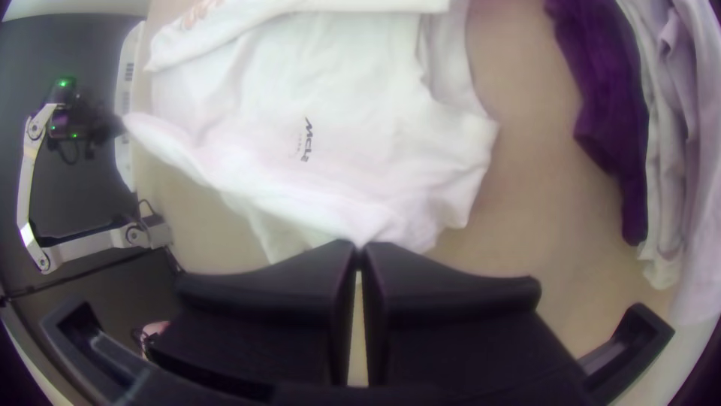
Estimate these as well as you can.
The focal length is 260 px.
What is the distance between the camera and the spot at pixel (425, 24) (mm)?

approximately 175 mm

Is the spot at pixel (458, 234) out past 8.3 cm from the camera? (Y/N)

Y

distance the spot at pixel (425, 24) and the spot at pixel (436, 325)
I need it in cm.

approximately 20.1 cm

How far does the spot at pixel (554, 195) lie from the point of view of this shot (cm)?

approximately 15.8 cm

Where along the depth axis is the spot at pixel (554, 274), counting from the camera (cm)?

approximately 16.3 cm

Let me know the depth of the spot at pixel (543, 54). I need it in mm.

approximately 145 mm

